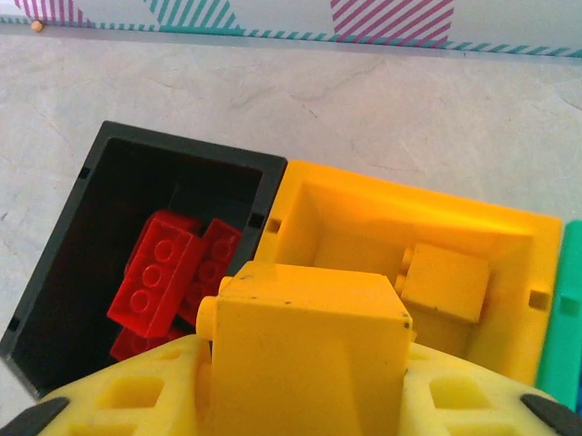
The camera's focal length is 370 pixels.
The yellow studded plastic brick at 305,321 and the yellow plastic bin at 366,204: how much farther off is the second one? approximately 11.0cm
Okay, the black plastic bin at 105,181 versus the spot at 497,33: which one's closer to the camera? the black plastic bin at 105,181
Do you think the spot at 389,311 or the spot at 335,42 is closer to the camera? the spot at 389,311
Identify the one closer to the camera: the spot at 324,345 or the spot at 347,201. the spot at 324,345
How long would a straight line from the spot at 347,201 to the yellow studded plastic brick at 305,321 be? approximately 12.0cm
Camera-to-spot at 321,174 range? approximately 17.6cm
